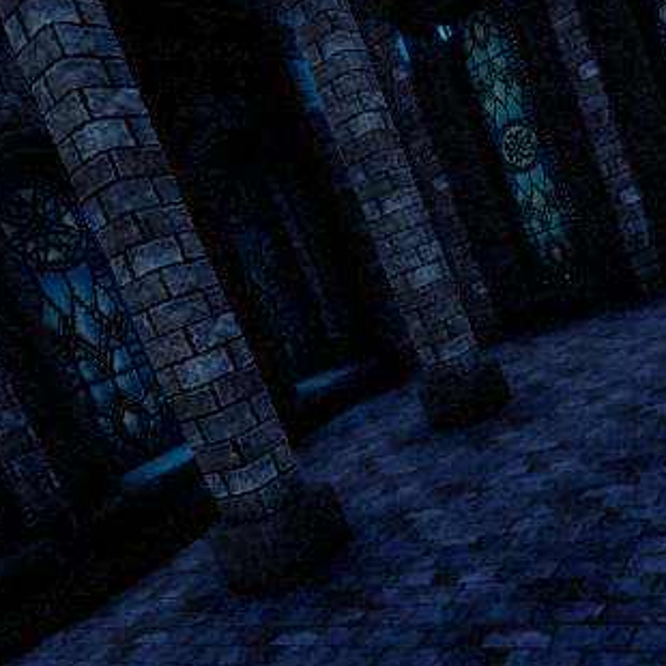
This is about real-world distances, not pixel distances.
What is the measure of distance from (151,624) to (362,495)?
2018 millimetres

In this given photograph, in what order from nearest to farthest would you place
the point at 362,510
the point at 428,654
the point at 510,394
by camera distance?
1. the point at 428,654
2. the point at 362,510
3. the point at 510,394

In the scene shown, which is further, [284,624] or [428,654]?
[284,624]

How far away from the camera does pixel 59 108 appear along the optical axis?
16.0ft

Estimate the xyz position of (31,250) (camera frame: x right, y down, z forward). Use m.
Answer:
(-3.42, -0.93, 8.72)

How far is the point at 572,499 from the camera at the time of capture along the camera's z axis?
4244 mm

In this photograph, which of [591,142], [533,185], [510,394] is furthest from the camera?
[533,185]

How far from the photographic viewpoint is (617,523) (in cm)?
368

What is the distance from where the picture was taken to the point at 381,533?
511cm

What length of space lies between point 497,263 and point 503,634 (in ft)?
31.3

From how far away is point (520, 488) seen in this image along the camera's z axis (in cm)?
480

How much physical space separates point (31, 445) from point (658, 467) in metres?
6.23

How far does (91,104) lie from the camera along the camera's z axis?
4776 millimetres

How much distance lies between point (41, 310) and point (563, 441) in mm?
6212

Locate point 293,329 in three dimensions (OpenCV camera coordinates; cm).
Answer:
(-55, -2, 1138)

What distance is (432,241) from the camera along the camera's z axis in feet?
23.9

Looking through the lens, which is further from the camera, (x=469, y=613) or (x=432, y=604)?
(x=432, y=604)

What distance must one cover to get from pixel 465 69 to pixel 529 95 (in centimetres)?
126

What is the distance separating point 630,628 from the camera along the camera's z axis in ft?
8.97

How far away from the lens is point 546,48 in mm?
10513

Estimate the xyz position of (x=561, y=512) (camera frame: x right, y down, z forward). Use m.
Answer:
(1.46, 1.14, 4.13)

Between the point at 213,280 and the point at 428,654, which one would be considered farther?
the point at 213,280

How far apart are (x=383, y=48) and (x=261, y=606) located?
32.7 feet
